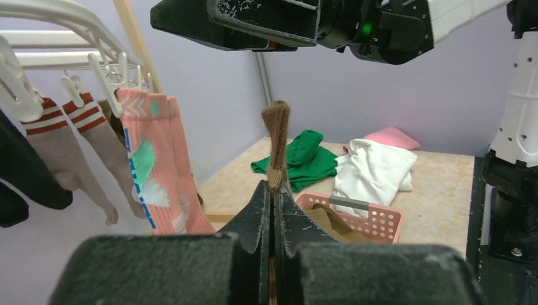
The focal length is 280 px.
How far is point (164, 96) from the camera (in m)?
0.292
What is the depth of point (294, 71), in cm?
100.5
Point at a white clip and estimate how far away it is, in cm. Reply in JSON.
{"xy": [19, 94], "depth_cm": 17.0}
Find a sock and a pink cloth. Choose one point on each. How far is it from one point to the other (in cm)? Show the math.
Sock: pixel (49, 133), depth ≈ 48.4 cm
Pink cloth: pixel (389, 136), depth ≈ 83.1 cm
Gap in the image plane ≈ 75.2 cm
Depth gap = 83.1 - 48.4 = 34.7 cm
Straight-line distance = √(gap in the image plane² + depth gap²) = √(75.2² + 34.7²) = 82.8 cm
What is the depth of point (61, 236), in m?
0.601
